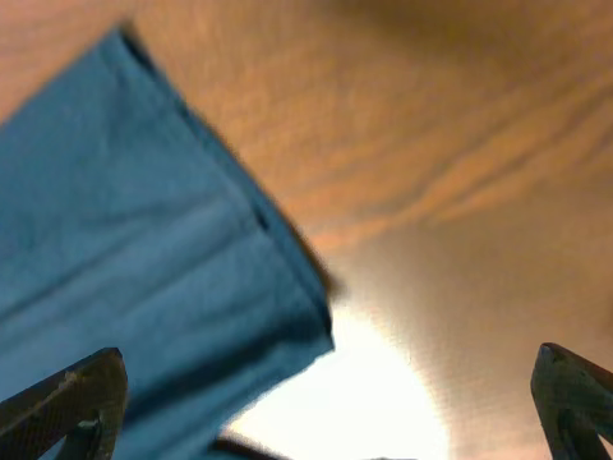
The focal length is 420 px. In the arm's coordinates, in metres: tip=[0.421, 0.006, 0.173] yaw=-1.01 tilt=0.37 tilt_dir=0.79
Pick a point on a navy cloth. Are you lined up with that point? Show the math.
Navy cloth: at (109, 240)
Spot straight below the gripper: (351, 262)
Error right in the picture ≈ -0.170 m
Error up in the picture ≈ 0.013 m
Picture right, in the arm's axes = (cos(yaw), sin(yaw)) = (cos(-1.01), sin(-1.01)) = (0.532, -0.847)
Picture up, in the arm's axes = (-sin(yaw), cos(yaw)) = (0.847, 0.532)
Move = error right * picture right + error up * picture up = -0.170 * (0.532, -0.847) + 0.013 * (0.847, 0.532) = (-0.079, 0.151) m
New position = tip + move = (0.421, 0.006) + (-0.079, 0.151) = (0.342, 0.157) m
Length of the move = sqrt((-0.079)^2 + 0.151^2) = 0.170 m
Lined up (within 0.02 m)? 0.170 >= 0.02, so no
